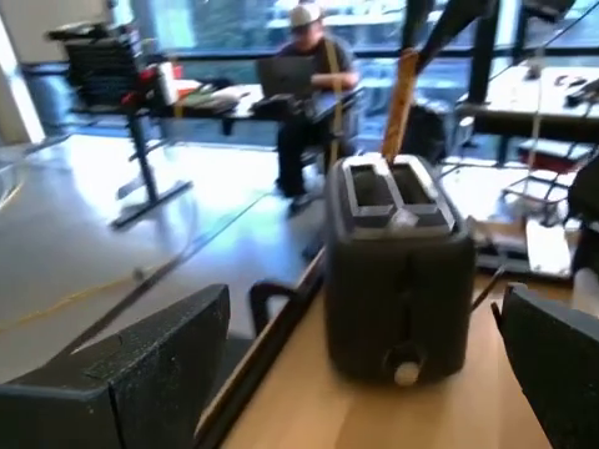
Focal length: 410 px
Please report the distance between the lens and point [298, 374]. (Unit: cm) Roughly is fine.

45 centimeters

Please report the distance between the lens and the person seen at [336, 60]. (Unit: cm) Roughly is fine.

242 centimeters

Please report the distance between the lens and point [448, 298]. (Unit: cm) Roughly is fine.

36 centimeters

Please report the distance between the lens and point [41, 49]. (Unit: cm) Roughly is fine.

364 centimeters

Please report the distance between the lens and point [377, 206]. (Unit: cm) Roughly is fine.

40 centimeters

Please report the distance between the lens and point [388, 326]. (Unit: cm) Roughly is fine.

37 centimeters

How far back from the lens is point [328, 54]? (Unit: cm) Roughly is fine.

239 centimeters

